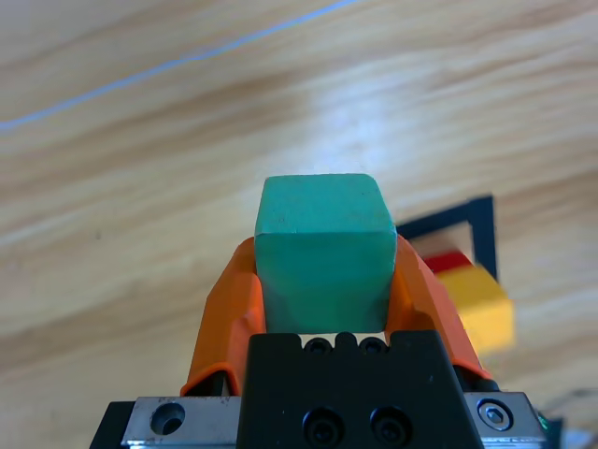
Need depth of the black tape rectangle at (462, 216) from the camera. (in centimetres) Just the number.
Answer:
28.0
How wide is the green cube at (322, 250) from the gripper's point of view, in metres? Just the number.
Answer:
0.042
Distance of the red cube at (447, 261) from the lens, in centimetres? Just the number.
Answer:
28.4
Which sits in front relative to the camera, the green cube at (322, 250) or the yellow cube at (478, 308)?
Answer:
green cube
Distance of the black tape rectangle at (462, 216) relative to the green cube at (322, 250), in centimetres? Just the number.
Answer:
20.8
